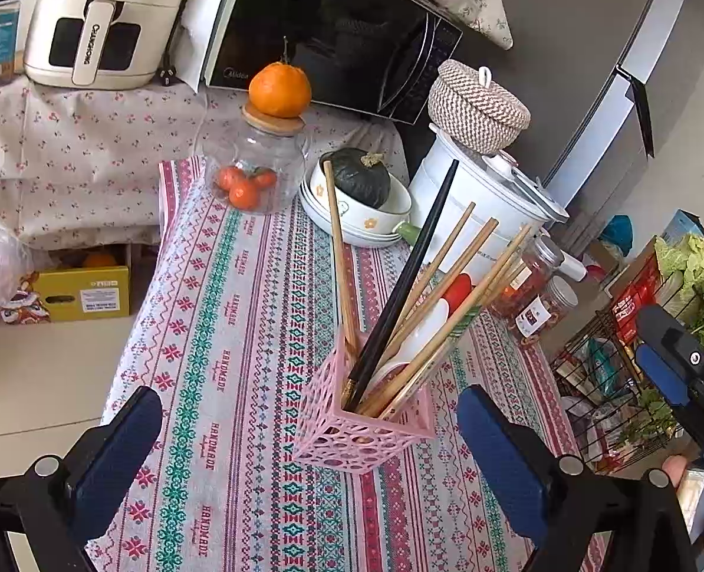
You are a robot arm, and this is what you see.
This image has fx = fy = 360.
range delta the spot at 456,397 minus the spot at 440,526: 13 centimeters
the spot at 566,122 distance to camera: 62 centimeters
line length the spot at 481,88 to the spot at 566,122: 32 centimeters
camera range to the spot at 94,493: 6 centimeters
the spot at 112,562 depth (from camera): 15 centimeters
